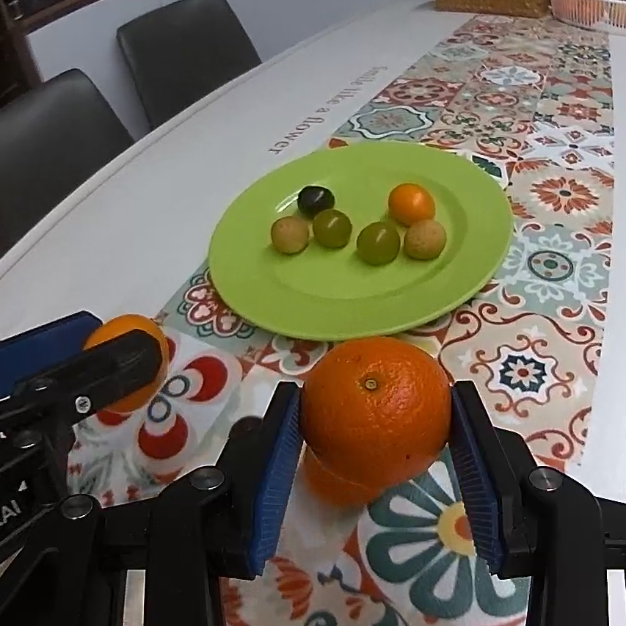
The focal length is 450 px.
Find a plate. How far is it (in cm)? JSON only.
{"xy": [317, 293], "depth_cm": 29.2}
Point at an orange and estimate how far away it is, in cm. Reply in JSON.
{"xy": [374, 409], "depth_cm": 10.0}
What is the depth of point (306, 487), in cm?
20.2
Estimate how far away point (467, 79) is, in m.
0.555
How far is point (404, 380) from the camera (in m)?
0.103
